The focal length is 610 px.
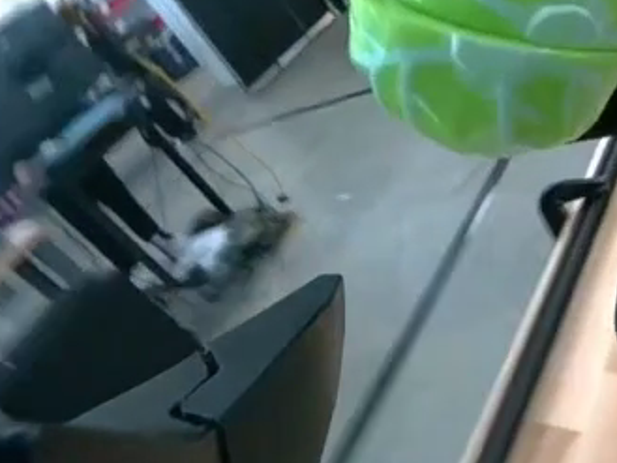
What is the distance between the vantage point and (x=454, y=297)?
2072 millimetres

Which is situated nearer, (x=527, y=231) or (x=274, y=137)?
(x=527, y=231)

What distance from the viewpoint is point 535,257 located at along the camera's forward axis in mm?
1952

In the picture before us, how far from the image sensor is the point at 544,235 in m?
2.000

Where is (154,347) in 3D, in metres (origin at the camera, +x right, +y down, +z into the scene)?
(-0.601, 0.464, 2.640)

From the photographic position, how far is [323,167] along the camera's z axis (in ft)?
12.127

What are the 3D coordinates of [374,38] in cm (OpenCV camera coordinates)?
(1.1, -3.2, 9.9)

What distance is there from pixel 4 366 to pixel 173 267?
3.540 feet

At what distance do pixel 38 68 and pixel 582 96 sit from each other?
3157 millimetres

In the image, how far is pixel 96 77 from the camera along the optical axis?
3.098m

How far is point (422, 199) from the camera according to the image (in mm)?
2709

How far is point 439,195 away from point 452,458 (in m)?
1.308

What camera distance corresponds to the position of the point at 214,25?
5.389 m

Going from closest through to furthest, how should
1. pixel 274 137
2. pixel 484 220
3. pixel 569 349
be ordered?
pixel 569 349
pixel 484 220
pixel 274 137

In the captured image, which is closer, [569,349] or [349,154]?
[569,349]

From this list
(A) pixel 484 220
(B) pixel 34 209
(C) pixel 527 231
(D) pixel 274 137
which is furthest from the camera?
(D) pixel 274 137

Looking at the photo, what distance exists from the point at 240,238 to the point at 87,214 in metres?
0.714

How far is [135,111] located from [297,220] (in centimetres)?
96.0

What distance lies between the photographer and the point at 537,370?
51.2cm

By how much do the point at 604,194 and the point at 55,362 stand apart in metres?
2.210

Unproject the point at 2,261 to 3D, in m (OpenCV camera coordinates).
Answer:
(-1.158, 0.109, 2.619)

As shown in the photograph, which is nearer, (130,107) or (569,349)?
(569,349)

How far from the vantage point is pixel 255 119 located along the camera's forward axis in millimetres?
5234
